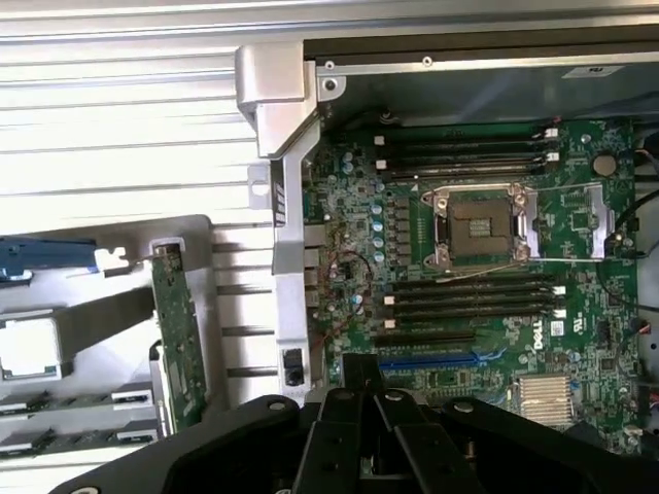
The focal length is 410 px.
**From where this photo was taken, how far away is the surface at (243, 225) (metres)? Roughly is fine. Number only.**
0.38

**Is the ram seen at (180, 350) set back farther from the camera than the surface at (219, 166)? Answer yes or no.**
No

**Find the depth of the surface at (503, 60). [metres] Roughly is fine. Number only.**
0.21

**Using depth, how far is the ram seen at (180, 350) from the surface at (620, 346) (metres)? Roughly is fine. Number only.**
0.38

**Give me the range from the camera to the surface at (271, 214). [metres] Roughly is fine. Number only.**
0.38

